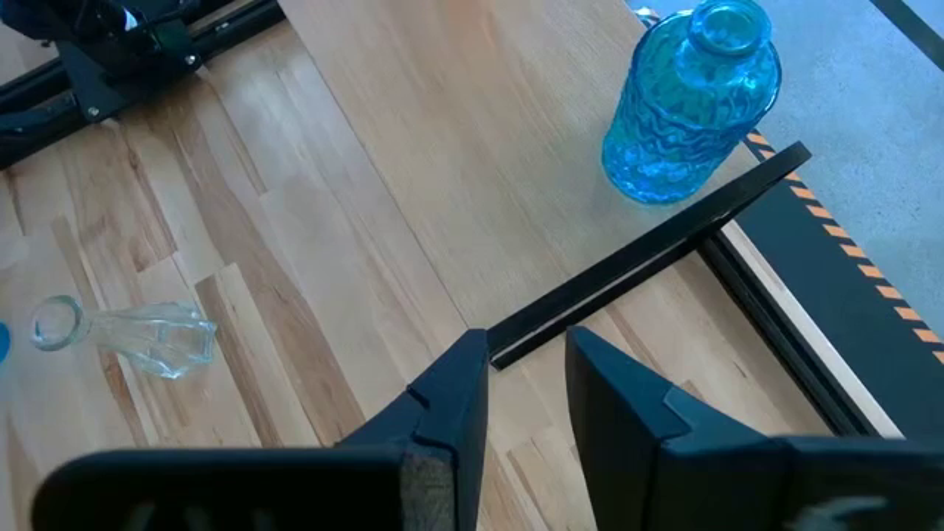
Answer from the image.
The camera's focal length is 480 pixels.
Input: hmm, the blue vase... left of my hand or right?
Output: right
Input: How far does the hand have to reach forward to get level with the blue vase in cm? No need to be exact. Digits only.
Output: 11
